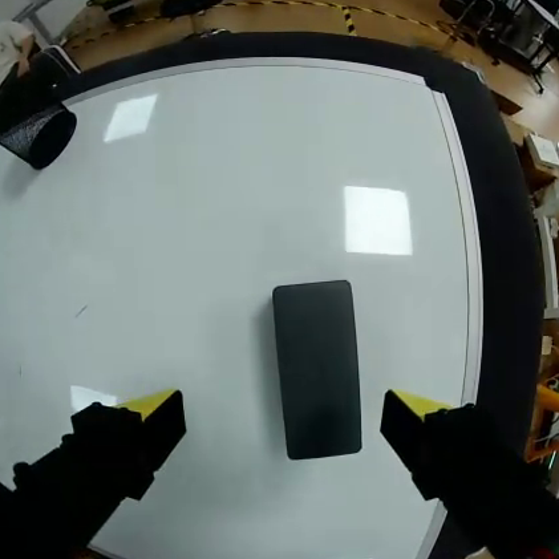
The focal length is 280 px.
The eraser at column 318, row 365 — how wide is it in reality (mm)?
roughly 45 mm
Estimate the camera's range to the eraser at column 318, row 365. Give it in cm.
roughly 15.3 cm
